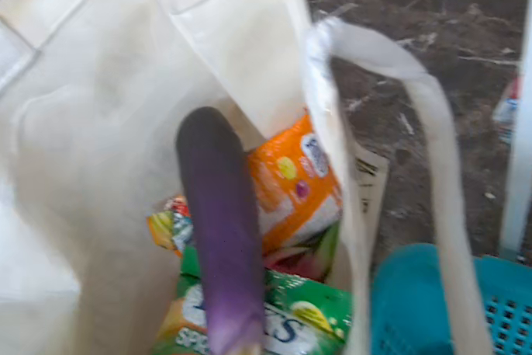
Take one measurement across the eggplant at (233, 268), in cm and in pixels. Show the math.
Real size: about 3.9 cm
Edge pixels: (201, 274), (262, 264)
Apparent size = sqrt((262 - 201)^2 + (274 - 264)^2) = 62 px
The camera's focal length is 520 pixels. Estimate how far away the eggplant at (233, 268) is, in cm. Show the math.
Depth = focal length * real size / apparent size = 520 * 3.9 / 62 = 32.7 cm
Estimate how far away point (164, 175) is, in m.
0.40
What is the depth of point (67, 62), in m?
0.31
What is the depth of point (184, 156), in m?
0.36
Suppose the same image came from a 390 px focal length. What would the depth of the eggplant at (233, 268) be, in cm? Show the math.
Depth = focal length * real size / apparent size = 390 * 3.9 / 62 = 24.5 cm
